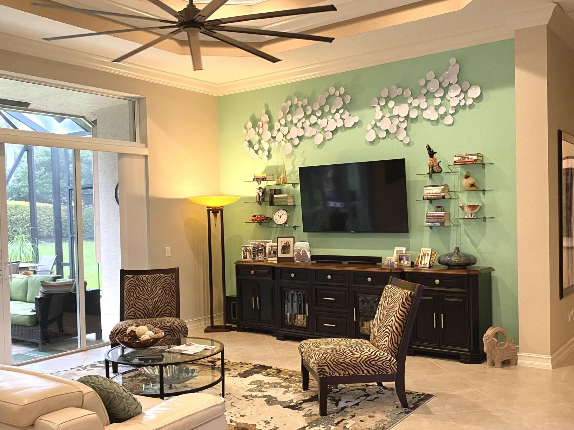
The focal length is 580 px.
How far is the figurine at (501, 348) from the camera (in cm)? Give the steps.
Opposite edges: (499, 327), (499, 367)
Real size ≈ 39.4 cm
Apparent size = 367 - 327 = 40 px
Depth = focal length × real size / apparent size = 580 × 39.4 / 40 = 571.3 cm
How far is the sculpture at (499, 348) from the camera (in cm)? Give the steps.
Opposite edges: (499, 327), (499, 367)
Real size ≈ 39.3 cm
Apparent size = 367 - 327 = 40 px
Depth = focal length × real size / apparent size = 580 × 39.3 / 40 = 569.9 cm
